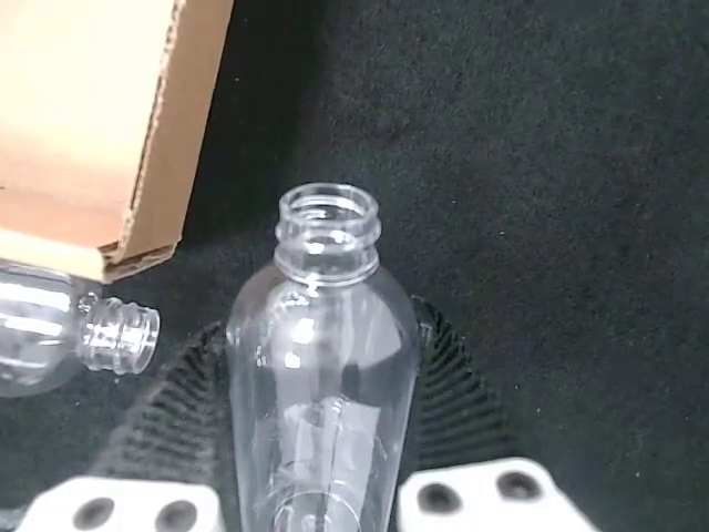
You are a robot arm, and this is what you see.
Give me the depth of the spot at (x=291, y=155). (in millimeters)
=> 159
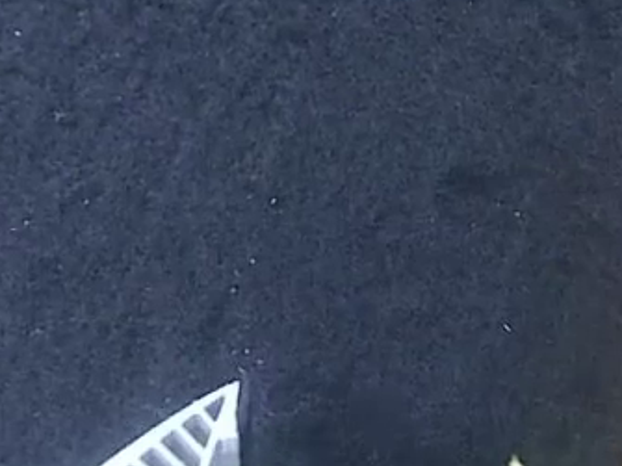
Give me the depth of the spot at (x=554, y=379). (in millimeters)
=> 163
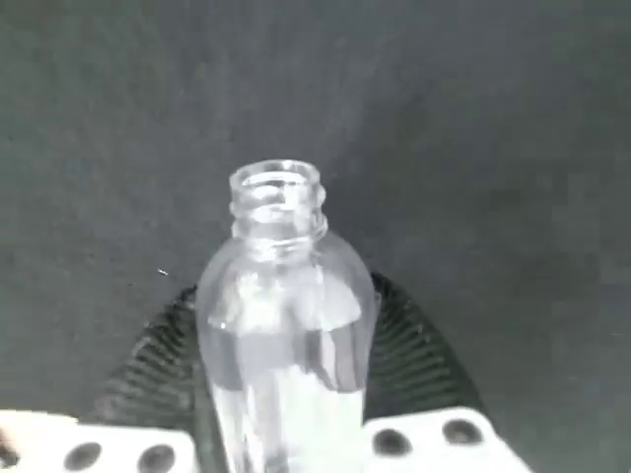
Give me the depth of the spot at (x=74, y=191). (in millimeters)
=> 148
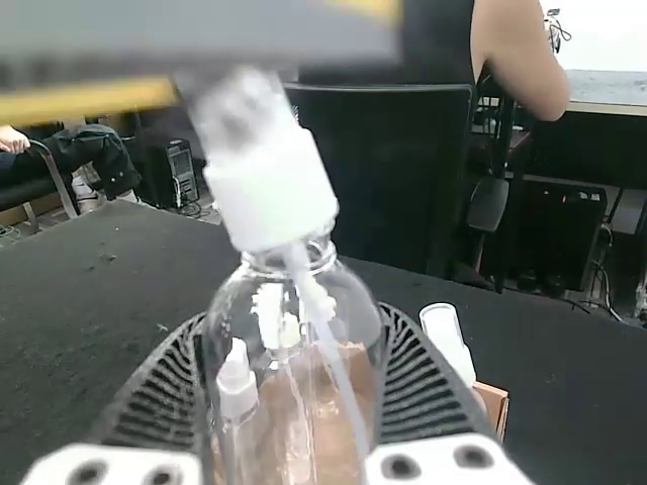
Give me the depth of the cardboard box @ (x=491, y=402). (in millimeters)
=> 281
